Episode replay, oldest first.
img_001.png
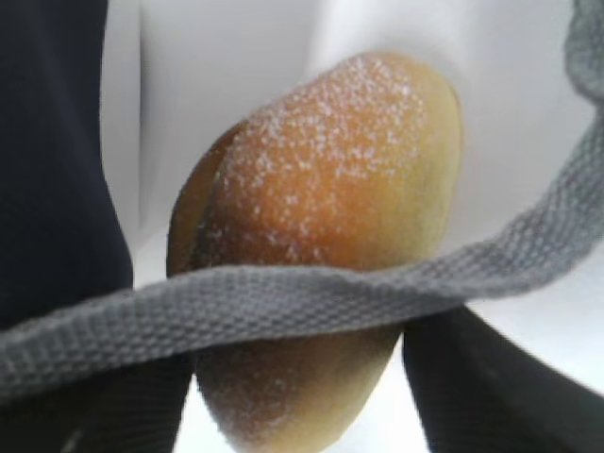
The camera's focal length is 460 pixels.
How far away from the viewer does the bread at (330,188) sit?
8.7 cm
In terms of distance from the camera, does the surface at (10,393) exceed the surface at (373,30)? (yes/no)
no
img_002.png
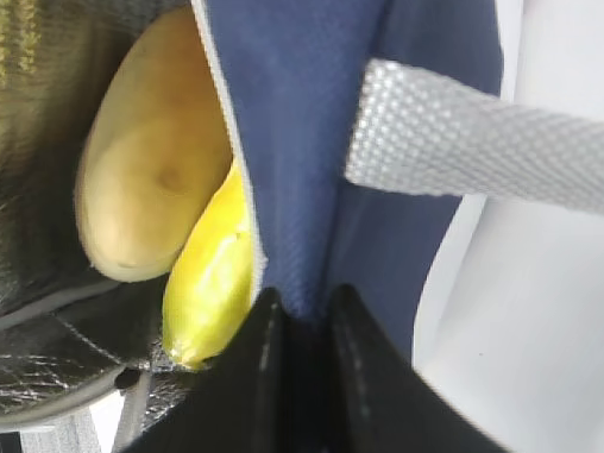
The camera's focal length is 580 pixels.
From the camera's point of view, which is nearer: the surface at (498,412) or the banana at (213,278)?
the banana at (213,278)
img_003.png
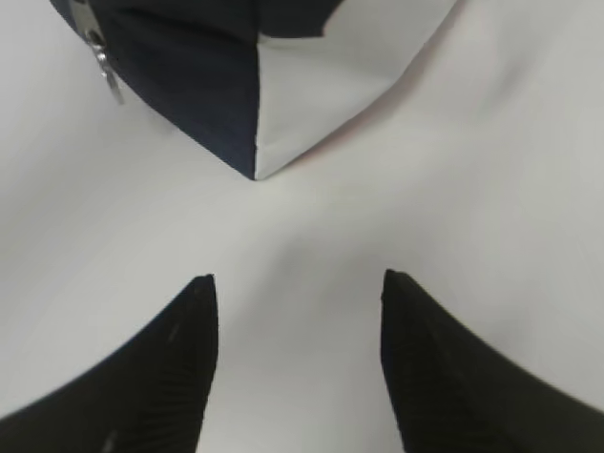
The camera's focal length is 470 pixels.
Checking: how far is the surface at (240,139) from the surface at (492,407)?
15.7 cm
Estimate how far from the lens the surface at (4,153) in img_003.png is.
22.8 cm
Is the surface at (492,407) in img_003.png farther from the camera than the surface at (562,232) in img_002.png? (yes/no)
no
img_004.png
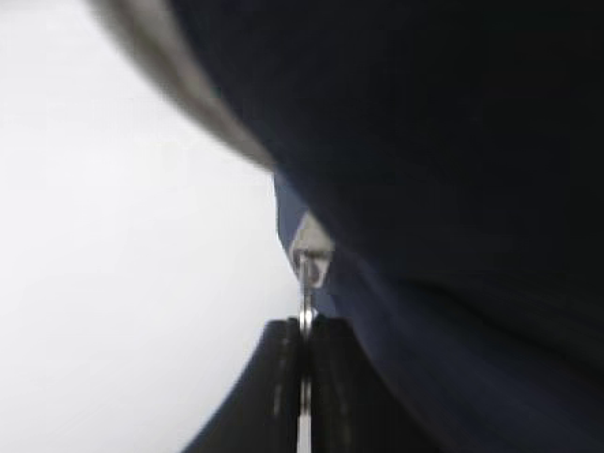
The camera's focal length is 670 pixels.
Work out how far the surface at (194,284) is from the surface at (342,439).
15.9 cm
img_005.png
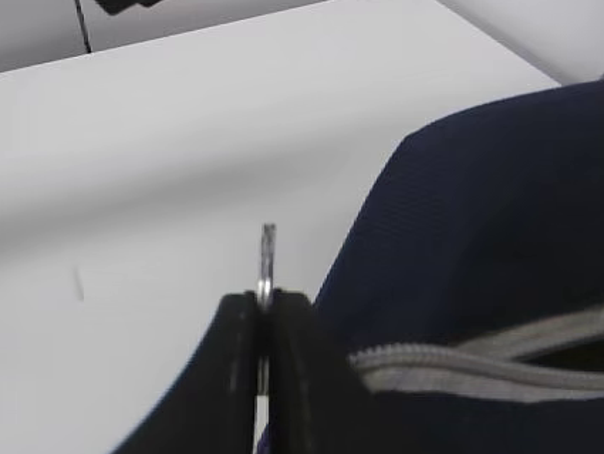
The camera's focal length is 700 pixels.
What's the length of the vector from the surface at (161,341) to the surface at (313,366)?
34.5 cm
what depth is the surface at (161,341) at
42.2 cm
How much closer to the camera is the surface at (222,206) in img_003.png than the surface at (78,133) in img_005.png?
36.7 cm
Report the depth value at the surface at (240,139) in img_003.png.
20.1 cm
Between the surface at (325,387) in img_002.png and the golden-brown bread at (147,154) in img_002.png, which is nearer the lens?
the surface at (325,387) in img_002.png
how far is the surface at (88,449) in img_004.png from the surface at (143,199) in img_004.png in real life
10.1 cm
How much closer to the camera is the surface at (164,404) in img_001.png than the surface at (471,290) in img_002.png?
15.9 cm
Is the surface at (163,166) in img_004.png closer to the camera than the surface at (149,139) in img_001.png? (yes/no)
no
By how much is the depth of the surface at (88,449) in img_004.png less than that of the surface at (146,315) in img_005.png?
24.0 cm
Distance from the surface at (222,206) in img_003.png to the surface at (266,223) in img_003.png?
2.3 cm
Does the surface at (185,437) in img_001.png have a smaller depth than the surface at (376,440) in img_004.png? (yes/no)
no
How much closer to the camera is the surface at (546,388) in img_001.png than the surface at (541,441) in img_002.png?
14.9 cm
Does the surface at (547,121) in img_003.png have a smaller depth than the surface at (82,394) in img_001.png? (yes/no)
no
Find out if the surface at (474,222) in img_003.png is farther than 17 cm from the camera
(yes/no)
yes
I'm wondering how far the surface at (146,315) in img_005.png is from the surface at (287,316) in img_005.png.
34.9 cm
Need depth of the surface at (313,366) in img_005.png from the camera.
9.2 cm
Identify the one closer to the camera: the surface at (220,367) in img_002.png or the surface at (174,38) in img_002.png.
the surface at (220,367) in img_002.png
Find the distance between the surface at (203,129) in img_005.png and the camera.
59.9 cm
